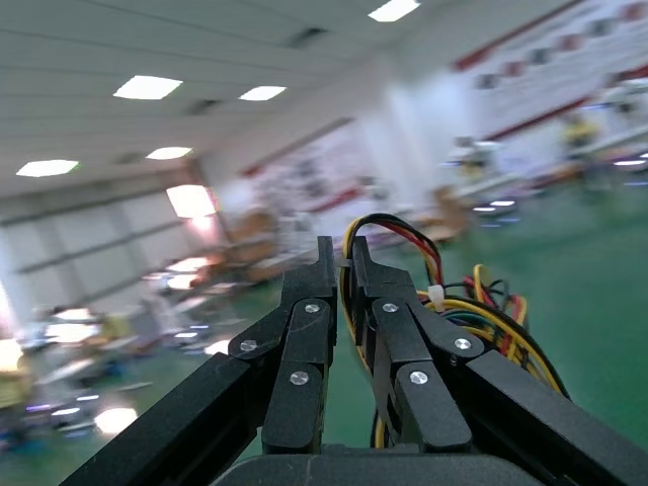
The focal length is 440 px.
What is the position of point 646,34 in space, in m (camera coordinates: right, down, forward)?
(3.551, -2.294, 4.949)

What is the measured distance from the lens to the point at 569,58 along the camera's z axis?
207.17 inches

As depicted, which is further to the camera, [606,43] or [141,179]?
[141,179]

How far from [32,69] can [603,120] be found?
19.040 ft

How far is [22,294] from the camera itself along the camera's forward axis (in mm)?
5595

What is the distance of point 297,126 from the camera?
6719mm

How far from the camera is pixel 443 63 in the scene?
573.8cm

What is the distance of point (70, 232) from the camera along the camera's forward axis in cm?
621.1

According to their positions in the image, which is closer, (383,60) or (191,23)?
(191,23)

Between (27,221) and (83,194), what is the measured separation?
33.33 inches

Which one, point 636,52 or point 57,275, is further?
point 57,275

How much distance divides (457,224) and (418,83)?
6.381 ft

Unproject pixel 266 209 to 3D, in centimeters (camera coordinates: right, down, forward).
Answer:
(-93.0, -54.7, 713.7)

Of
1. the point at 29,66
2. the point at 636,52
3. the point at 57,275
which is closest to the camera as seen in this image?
the point at 29,66

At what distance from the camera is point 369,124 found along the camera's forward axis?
20.616 feet

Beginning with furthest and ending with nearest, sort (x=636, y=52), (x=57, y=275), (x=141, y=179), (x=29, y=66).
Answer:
(x=141, y=179), (x=57, y=275), (x=636, y=52), (x=29, y=66)

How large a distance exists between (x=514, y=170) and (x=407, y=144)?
1.430 m

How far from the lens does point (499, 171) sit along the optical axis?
18.752ft

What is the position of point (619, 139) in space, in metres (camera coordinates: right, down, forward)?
(3.428, -1.206, 5.201)

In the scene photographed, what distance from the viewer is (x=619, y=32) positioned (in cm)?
505.2

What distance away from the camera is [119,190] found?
678.8 cm

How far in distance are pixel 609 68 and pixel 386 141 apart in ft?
8.879

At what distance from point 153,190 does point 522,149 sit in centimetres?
550.0
